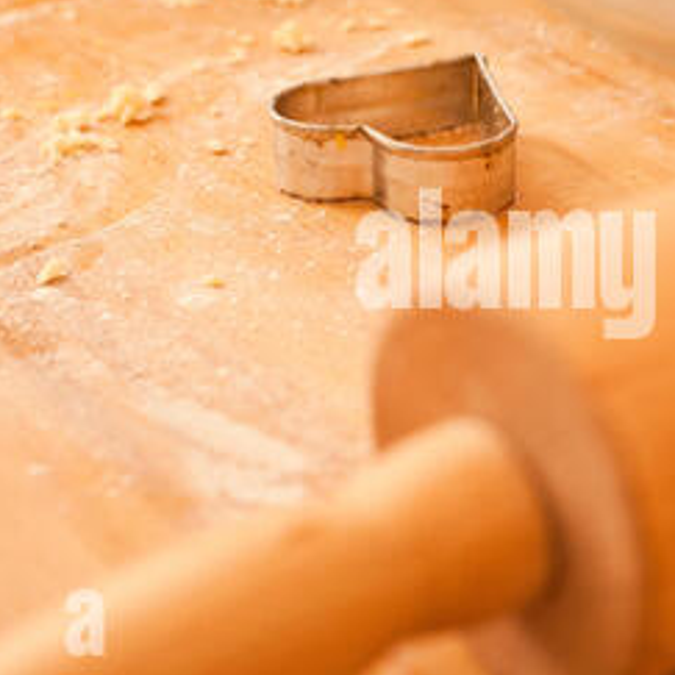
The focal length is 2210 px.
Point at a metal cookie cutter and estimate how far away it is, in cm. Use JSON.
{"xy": [398, 140], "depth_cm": 44.1}
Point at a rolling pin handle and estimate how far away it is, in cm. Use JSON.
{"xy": [315, 579], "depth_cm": 29.1}
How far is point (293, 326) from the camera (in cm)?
38.4
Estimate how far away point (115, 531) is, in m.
0.341
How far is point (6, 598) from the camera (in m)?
0.330
